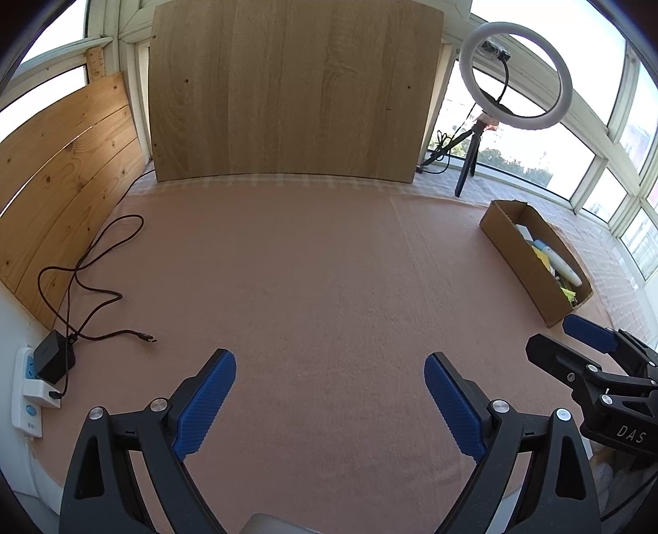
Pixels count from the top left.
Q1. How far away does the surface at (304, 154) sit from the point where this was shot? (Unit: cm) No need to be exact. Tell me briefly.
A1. The surface at (304, 154) lies at roughly 47cm from the camera.

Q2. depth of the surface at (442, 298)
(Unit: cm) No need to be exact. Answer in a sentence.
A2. Seen from the camera, the surface at (442, 298) lies at a depth of 33cm.

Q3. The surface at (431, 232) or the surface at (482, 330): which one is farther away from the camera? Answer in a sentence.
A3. Between the surface at (431, 232) and the surface at (482, 330), the object deeper in the scene is the surface at (431, 232).

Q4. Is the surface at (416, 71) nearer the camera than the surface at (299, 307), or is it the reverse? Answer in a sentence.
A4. From the camera's viewpoint, the closer of the surface at (416, 71) and the surface at (299, 307) is the surface at (299, 307).

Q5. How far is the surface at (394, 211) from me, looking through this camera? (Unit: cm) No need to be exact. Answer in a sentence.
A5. The camera sees the surface at (394, 211) at a depth of 44cm.

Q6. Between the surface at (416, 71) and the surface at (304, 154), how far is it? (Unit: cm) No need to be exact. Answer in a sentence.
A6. Taking depth into account, the surface at (304, 154) and the surface at (416, 71) are 30cm apart.

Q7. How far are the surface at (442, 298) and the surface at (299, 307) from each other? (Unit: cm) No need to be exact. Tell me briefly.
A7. Straight-line distance, the surface at (442, 298) to the surface at (299, 307): 19cm.

